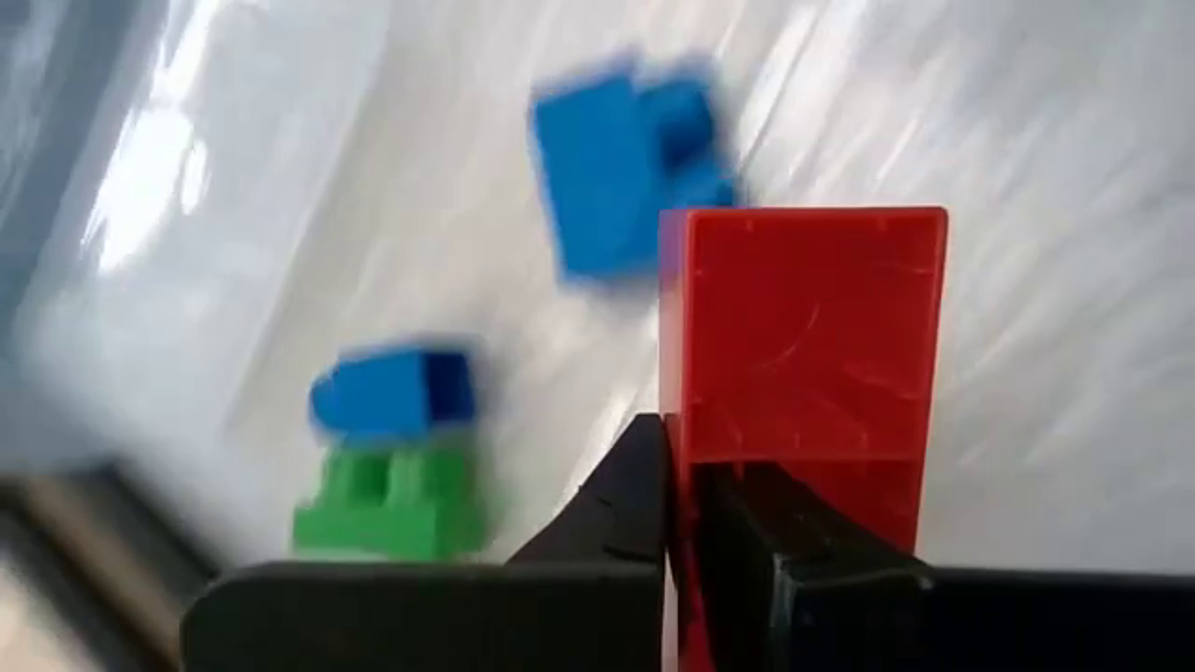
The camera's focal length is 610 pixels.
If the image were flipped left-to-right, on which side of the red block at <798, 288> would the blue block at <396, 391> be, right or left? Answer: right
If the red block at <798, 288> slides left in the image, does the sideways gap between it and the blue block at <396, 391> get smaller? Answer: yes
